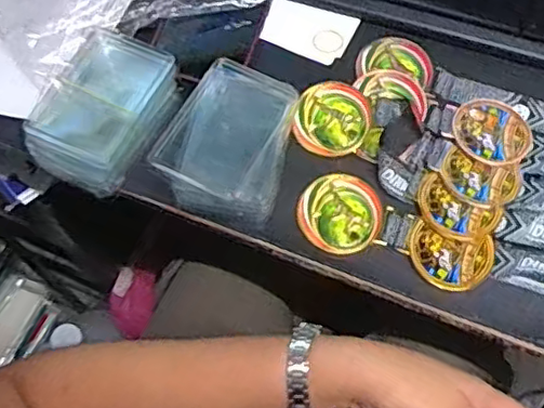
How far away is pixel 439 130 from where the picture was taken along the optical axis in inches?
19.80

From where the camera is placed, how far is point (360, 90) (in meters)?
0.521

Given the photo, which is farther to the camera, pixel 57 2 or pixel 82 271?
pixel 82 271

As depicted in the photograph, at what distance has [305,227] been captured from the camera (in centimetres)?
47.9

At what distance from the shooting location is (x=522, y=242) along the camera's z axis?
460mm

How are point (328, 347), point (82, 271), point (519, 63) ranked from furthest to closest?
point (82, 271)
point (519, 63)
point (328, 347)

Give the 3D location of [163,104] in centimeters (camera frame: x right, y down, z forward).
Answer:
(-8.2, -7.6, 49.8)

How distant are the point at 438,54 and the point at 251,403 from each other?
1.063 feet

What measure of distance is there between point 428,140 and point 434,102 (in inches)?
1.53

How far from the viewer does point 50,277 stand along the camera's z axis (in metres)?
0.987

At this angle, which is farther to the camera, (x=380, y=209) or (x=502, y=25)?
(x=502, y=25)

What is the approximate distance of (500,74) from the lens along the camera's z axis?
527mm

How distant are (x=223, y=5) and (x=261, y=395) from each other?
1.048 ft

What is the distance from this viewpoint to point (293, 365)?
14.96 inches

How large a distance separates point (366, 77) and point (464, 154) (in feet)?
0.340

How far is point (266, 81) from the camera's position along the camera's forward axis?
496mm

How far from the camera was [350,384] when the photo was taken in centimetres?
36.3

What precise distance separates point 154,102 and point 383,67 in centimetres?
19.0

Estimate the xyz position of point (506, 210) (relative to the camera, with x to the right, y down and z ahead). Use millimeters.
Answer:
(176, 5, 471)

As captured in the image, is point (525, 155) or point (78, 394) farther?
point (525, 155)

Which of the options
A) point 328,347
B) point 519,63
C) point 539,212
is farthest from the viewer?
point 519,63

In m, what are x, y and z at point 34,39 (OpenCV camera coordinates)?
(-0.190, -0.132, 0.529)

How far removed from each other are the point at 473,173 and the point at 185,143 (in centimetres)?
21.9
